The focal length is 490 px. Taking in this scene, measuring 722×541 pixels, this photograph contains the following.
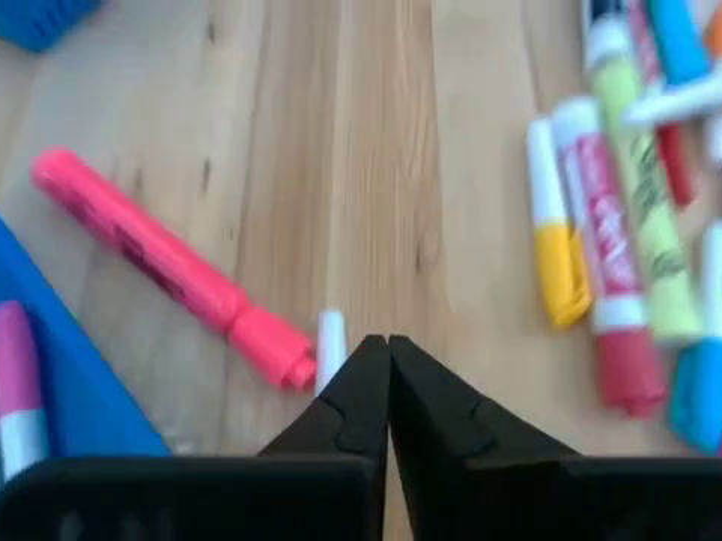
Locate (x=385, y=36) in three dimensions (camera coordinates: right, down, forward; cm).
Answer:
(1.1, -10.7, 22.4)

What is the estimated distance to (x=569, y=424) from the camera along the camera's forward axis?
6.41 inches

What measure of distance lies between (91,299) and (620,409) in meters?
0.187

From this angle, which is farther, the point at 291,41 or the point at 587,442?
the point at 291,41

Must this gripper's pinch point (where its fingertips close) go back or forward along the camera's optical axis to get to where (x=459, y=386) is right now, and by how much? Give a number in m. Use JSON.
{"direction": "back", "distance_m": 0.030}

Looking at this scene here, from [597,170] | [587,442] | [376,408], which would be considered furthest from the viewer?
[597,170]

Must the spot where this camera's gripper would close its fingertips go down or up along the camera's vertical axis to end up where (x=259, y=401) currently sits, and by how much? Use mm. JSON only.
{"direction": "down", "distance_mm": 23}

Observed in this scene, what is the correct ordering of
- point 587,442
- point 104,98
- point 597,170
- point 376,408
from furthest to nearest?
1. point 104,98
2. point 597,170
3. point 587,442
4. point 376,408

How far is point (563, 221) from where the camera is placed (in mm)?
179

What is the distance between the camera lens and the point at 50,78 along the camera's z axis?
20.4 centimetres

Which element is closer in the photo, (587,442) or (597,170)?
(587,442)

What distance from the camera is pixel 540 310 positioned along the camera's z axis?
178 mm

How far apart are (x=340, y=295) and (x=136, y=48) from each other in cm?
14.8

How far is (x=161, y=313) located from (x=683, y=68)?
232 millimetres

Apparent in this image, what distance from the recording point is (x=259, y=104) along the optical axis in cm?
20.6

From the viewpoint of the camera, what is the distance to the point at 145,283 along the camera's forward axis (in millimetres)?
172

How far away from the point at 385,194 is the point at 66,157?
4.68 inches

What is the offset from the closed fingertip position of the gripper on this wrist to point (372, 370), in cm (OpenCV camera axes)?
(-0.4, -0.3, -2.4)

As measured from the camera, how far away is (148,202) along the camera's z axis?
0.185m

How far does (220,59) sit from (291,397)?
0.496 feet

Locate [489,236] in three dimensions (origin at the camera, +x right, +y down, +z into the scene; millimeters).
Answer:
(49, -13, 188)

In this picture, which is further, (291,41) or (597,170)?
(291,41)

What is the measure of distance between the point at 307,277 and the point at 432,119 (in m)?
0.088

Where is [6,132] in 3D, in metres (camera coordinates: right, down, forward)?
(-0.145, -0.056, 0.193)

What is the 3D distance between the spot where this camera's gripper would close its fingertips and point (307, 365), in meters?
0.050

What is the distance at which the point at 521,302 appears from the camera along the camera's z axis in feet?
0.585

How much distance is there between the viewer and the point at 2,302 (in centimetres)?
16.4
